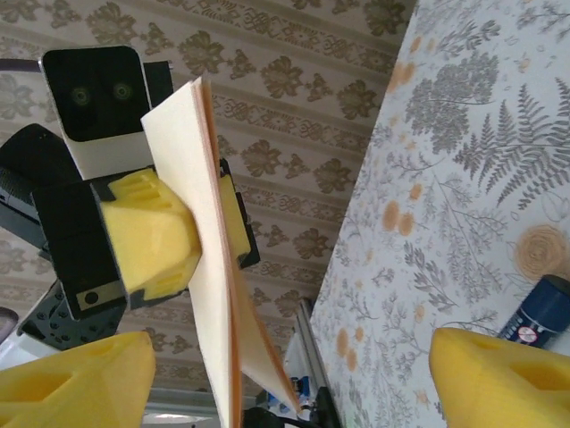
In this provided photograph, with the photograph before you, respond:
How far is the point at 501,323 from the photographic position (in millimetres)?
258

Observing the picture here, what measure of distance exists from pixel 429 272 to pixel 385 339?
0.343 feet

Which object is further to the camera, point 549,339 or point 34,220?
point 34,220

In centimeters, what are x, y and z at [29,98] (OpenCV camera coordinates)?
(-40.2, -18.1, 54.3)

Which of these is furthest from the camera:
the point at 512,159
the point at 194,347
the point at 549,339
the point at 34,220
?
the point at 194,347

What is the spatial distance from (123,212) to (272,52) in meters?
0.52

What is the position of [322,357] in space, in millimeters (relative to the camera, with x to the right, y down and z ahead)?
(62, 234, 566)

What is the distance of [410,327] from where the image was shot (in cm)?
36.3

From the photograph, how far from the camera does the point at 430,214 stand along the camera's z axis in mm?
369

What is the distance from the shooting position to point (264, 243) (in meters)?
0.68

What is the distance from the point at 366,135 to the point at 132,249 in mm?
577

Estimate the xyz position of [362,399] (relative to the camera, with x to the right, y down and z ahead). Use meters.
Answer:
(0.095, 0.228, 0.424)

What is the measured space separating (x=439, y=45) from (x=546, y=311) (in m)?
0.34

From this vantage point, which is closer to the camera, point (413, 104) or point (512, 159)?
point (512, 159)

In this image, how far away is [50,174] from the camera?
22.4 centimetres

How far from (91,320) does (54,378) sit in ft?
0.69

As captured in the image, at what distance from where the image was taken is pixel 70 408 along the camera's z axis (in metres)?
0.06

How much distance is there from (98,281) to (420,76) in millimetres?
437

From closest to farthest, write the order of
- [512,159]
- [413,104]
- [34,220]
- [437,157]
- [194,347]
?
1. [34,220]
2. [512,159]
3. [437,157]
4. [413,104]
5. [194,347]

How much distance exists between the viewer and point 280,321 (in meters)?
0.75

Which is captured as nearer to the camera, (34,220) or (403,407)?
(34,220)

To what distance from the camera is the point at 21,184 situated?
0.715 feet

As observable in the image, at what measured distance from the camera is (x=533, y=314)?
0.21 meters
